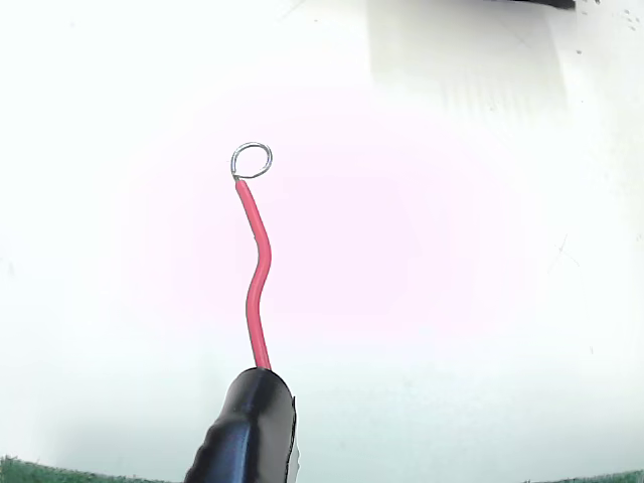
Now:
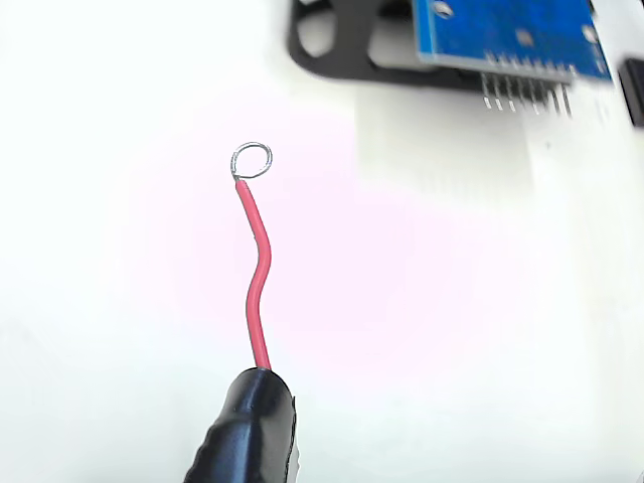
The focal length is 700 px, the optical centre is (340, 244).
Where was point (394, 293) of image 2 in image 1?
[423, 205]
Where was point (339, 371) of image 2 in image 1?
[361, 293]
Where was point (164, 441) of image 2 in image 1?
[160, 375]
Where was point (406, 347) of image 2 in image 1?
[437, 265]
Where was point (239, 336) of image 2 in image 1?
[248, 254]
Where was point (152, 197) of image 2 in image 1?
[154, 109]
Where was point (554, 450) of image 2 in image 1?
[606, 385]
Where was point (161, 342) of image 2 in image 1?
[159, 264]
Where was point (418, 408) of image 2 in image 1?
[451, 334]
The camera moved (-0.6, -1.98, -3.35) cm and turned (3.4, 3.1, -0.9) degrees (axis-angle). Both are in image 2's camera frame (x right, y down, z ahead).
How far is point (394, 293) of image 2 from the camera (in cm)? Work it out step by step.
Same point in image 1: (423, 205)
Lens distortion: small
Without the rotation = (423, 205) rotated by (-3.4, -3.1, 0.9) degrees = (385, 248)
Parallax in y = 248 - 293 = -45 px
Pixels from centre = 248 - 244 = 4 px
Depth = (focal length * move down - pixels from centre * move ahead) / parallax = (700 * (-1.98) - 4 * (-3.35)) / (-45) = (-1386 - (-13.4)) / (-45) = -1372.6 / (-45) = 30.5 cm
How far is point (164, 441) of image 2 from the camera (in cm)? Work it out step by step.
Same point in image 1: (160, 375)
Lens distortion: too large to triangulate
Depth ~ 25.6 cm
